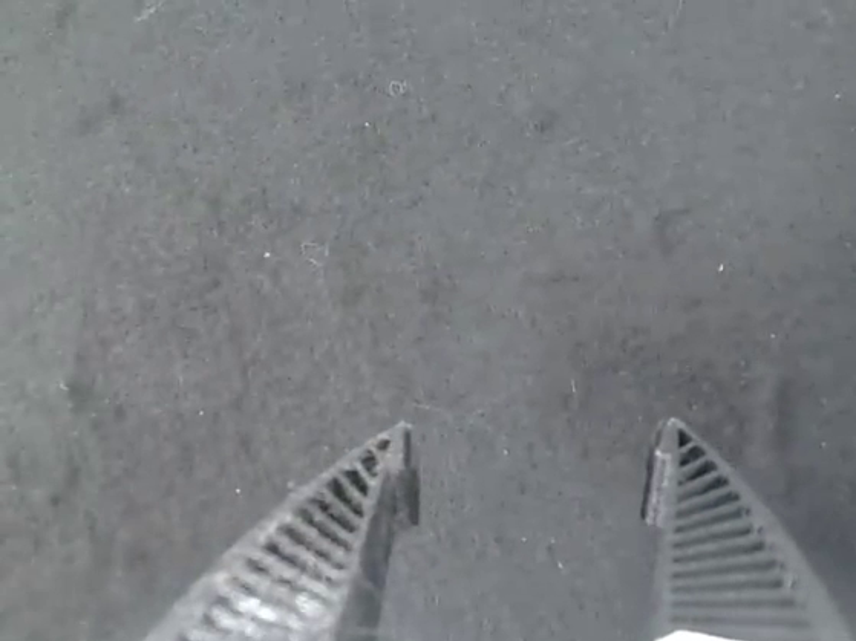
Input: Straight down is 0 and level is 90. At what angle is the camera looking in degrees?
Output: 22 deg
